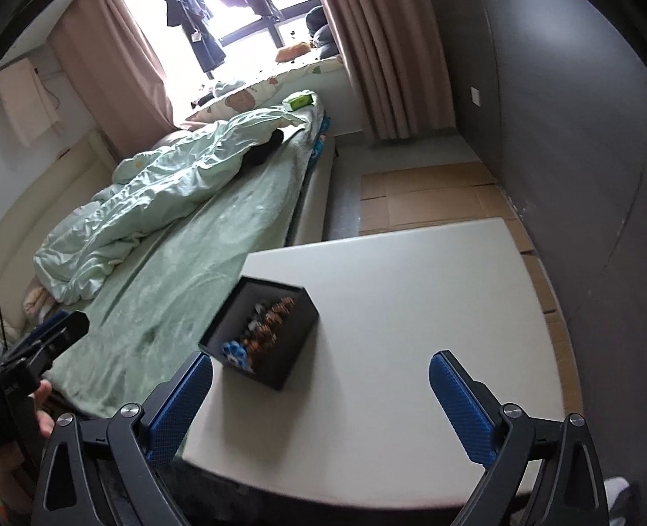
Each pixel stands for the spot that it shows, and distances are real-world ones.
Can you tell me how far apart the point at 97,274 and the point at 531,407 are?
44.44 inches

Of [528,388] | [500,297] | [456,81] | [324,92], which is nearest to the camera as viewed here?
[528,388]

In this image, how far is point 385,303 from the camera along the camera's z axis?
0.325 meters

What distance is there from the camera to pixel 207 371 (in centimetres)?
10.1

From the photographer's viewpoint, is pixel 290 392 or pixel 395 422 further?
pixel 290 392

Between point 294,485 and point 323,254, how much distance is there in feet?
1.064

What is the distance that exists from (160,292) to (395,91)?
4.992 feet

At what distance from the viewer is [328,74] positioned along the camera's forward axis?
138.0 centimetres

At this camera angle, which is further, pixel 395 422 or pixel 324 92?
pixel 324 92

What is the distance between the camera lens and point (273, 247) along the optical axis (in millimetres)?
611

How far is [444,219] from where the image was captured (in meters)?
1.009

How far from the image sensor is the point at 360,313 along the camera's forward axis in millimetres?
328

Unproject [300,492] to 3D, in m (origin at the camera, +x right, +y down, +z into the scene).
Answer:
(-0.022, 0.226, 0.193)

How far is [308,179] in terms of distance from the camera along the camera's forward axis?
99.3 centimetres

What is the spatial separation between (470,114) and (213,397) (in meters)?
1.601

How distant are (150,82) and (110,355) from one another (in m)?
1.857

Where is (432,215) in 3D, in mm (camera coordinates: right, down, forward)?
(452, -201, 1047)

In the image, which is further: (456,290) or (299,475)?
(456,290)

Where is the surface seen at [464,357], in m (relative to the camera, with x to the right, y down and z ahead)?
(0.150, 0.098, 0.242)

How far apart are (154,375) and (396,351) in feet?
1.254

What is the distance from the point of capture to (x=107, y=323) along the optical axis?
19.99 inches

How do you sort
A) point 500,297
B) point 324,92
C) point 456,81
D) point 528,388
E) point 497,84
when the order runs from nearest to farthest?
1. point 528,388
2. point 500,297
3. point 497,84
4. point 456,81
5. point 324,92

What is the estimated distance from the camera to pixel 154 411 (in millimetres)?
63
